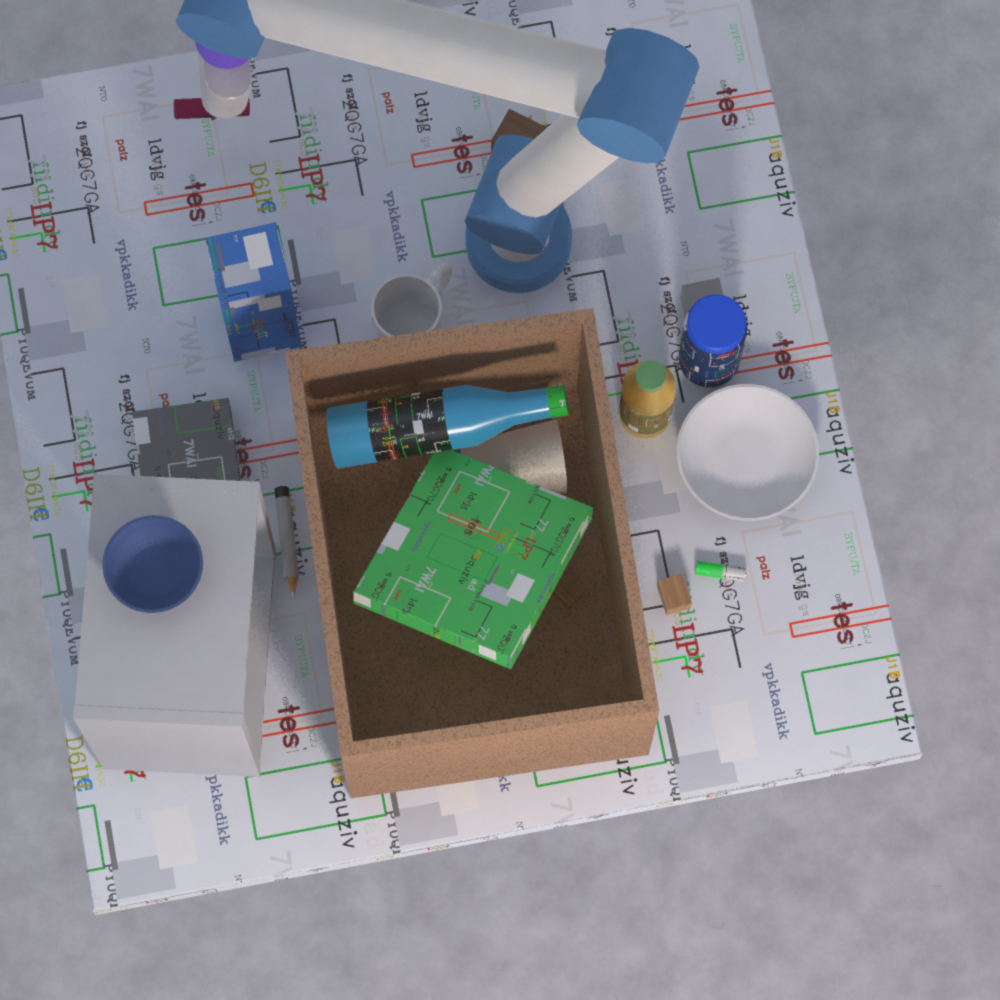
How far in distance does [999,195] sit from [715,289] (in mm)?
923

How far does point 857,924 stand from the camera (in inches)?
158.67

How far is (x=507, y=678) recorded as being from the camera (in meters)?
3.392

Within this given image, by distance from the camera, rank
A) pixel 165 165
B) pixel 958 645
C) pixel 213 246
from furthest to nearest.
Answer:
pixel 958 645 → pixel 165 165 → pixel 213 246

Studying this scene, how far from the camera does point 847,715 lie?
338.6 centimetres

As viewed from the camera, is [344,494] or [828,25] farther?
[828,25]

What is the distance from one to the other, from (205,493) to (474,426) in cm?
27.2

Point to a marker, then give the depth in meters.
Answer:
(287, 537), 3.417 meters

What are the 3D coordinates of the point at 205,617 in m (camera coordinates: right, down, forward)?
(-0.274, 0.109, 3.151)

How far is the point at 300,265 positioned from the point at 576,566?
0.429m

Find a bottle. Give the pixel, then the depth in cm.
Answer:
[433, 421], 326.0 cm

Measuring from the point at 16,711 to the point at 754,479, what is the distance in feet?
3.608

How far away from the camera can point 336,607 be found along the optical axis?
3.384 metres

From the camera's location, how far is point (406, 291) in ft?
11.362

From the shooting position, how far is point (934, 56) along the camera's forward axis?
4320 mm

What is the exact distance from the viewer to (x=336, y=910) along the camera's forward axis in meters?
4.033

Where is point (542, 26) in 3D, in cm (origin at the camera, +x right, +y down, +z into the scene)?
(4.5, -50.0, 357.9)

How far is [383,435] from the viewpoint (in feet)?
10.715
